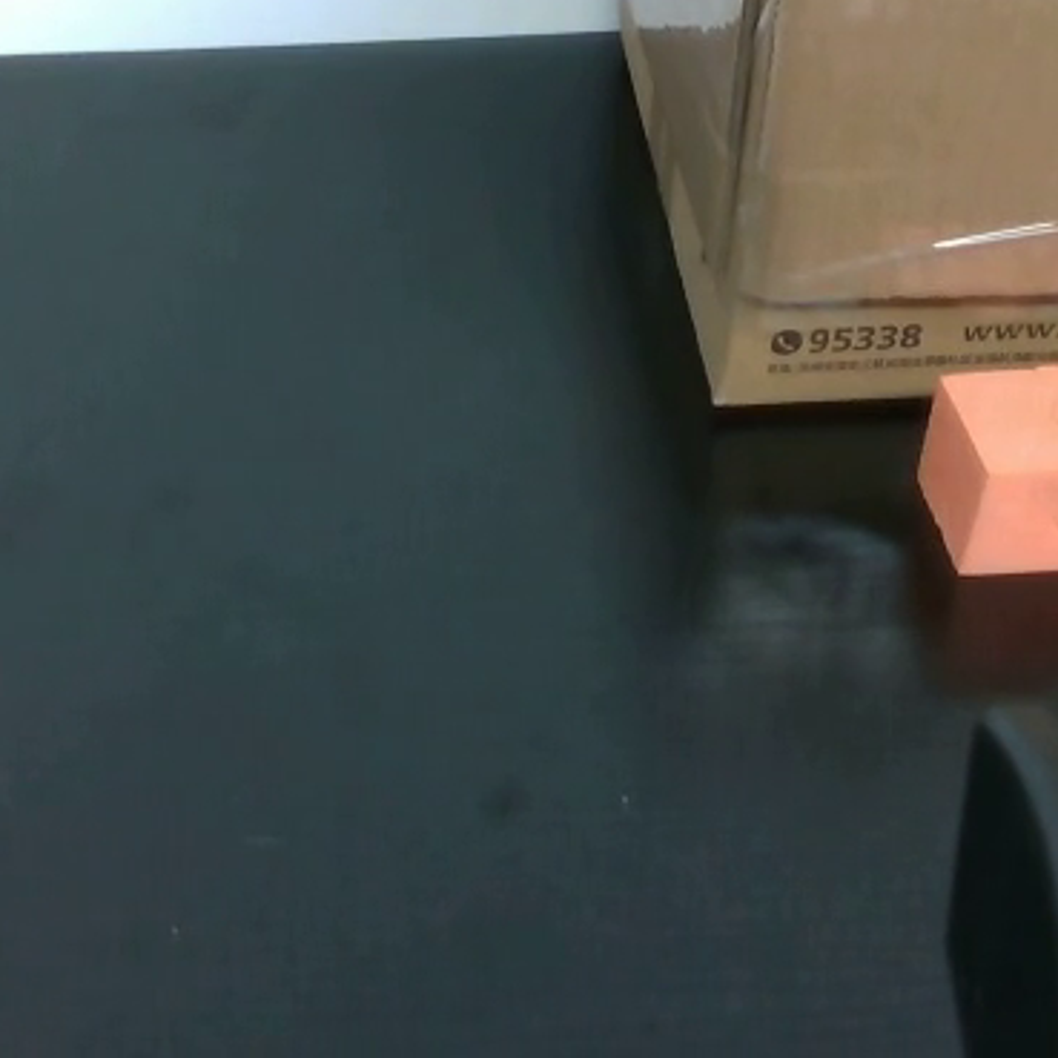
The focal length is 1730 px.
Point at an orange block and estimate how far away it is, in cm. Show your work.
Pixel: (1022, 471)
Opposite edges: (1018, 372), (1031, 572)
Apparent span = sqrt((1031 - 1018)**2 + (572 - 372)**2) = 200 px
True span ~ 5.0 cm
Depth = focal length * true span / apparent span = 1730 * 5.0 / 200 = 43.2 cm
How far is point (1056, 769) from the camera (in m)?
0.10
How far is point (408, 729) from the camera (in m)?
0.40
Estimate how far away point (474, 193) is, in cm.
56.3
